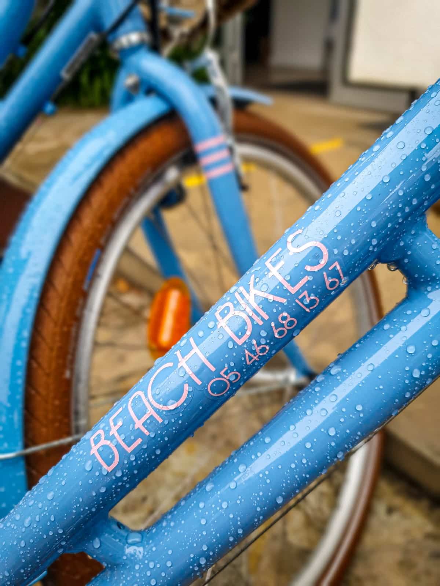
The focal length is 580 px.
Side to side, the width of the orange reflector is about 1.7 in.
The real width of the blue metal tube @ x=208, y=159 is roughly 1.3 in.
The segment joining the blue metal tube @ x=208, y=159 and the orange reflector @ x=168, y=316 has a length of 7.1 in.
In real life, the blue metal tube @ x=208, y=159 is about 16.1 in long.
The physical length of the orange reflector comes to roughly 3.5 in.
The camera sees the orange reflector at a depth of 24.2 in.
